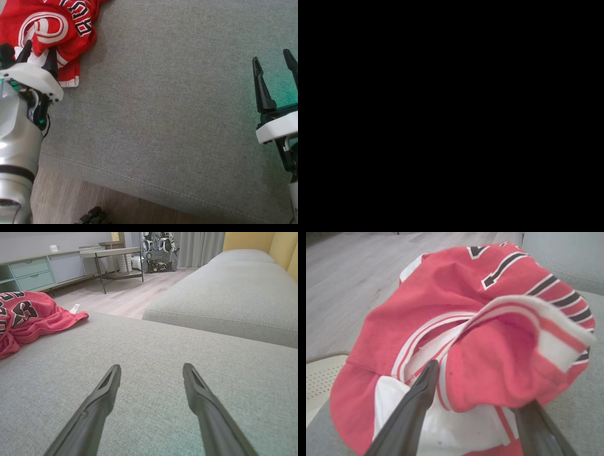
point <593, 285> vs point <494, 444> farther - point <593, 285>
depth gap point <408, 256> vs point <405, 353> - 111.9 cm
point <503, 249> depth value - 11.9 cm
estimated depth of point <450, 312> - 12.8 cm
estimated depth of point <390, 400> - 11.9 cm
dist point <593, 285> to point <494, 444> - 50.8 cm
